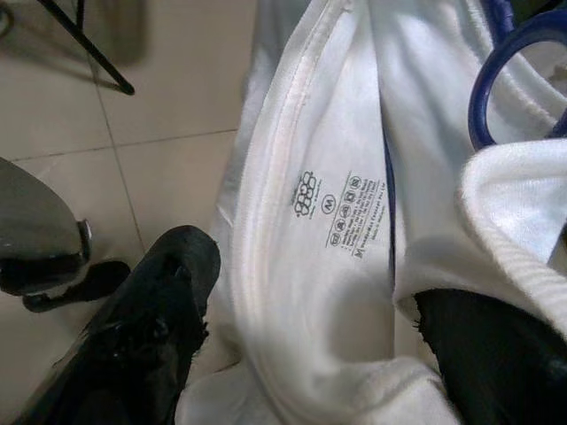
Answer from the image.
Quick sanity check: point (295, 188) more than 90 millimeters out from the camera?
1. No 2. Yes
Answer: 2. Yes
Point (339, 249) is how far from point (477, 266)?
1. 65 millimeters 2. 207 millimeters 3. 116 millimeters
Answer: 1. 65 millimeters
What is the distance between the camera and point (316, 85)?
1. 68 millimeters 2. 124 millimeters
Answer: 2. 124 millimeters
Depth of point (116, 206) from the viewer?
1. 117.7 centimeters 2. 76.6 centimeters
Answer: 2. 76.6 centimeters
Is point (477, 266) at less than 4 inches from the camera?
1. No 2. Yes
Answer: 2. Yes
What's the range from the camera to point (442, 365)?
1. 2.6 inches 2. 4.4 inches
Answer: 1. 2.6 inches
